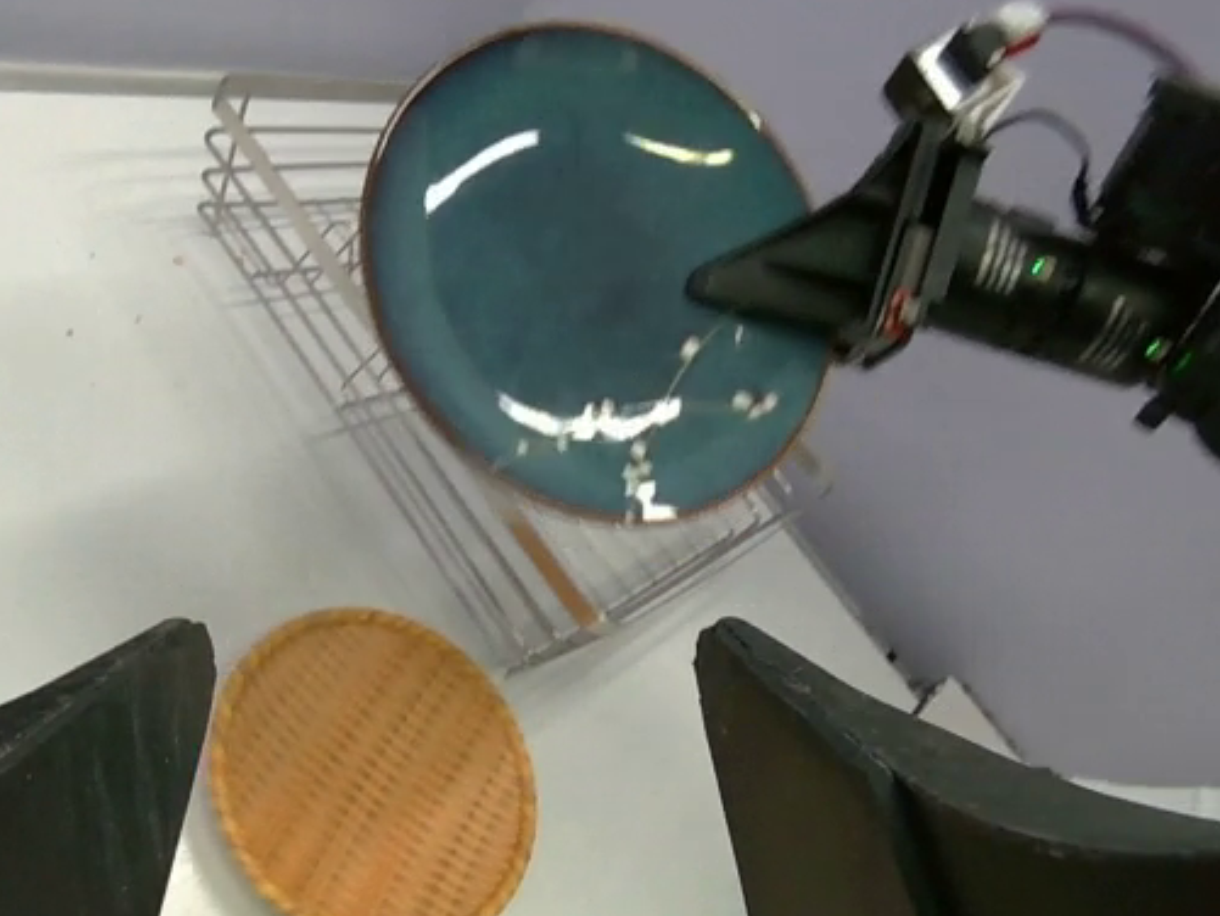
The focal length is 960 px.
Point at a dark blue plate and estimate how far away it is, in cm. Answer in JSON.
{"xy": [558, 174], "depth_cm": 39.4}
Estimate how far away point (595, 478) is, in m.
0.377
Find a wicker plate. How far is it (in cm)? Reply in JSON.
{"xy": [368, 753], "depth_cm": 48.6}
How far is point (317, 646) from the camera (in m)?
0.492
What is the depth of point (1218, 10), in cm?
61.0
